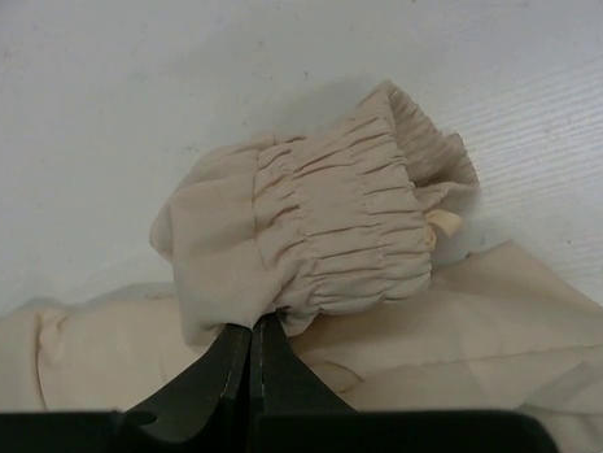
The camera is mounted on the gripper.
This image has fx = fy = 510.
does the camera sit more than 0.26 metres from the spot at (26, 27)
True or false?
True
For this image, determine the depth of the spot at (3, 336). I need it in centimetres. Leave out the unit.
45
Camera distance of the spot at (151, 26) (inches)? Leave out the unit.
17
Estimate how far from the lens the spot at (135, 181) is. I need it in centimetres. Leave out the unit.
43
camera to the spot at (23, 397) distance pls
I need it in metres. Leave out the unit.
0.41
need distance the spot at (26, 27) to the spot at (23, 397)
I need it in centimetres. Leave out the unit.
35
